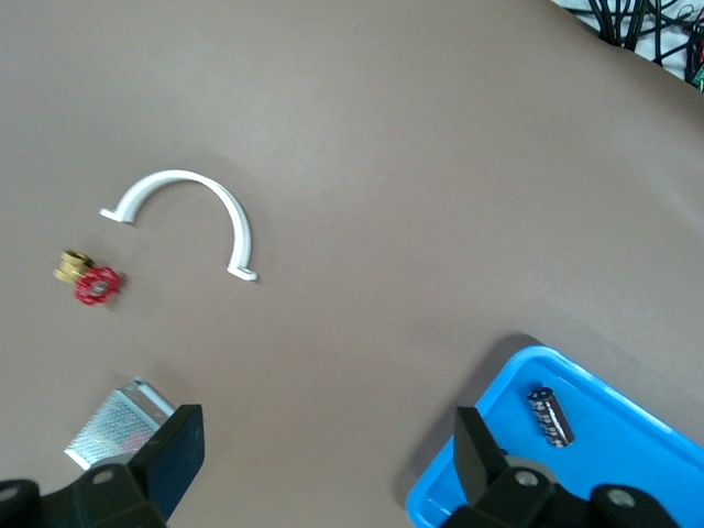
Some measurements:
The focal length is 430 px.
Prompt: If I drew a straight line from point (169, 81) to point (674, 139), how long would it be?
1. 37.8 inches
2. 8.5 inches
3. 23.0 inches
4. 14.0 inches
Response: 3

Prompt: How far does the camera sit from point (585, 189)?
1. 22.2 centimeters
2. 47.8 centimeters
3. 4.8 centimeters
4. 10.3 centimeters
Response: 2

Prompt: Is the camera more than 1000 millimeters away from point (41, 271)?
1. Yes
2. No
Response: 2

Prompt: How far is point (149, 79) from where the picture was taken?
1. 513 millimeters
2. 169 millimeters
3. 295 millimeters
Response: 1

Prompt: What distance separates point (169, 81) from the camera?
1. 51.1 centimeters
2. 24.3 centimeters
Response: 1

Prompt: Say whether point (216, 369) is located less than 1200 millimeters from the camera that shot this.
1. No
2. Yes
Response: 2

